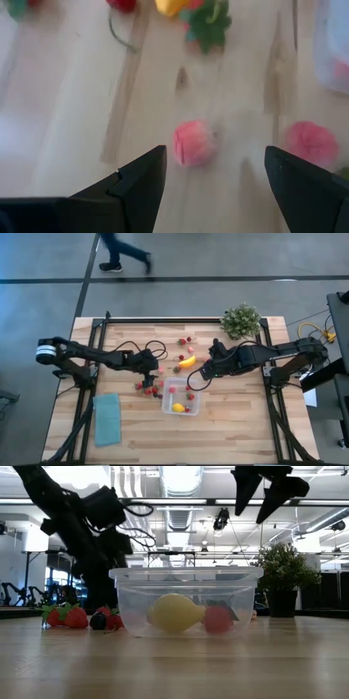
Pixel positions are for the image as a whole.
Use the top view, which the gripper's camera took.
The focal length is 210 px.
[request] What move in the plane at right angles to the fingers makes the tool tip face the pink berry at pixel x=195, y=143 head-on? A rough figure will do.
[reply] Just 1 cm left and 0 cm up.
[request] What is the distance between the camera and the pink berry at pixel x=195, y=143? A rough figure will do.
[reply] Looks like 12 cm.
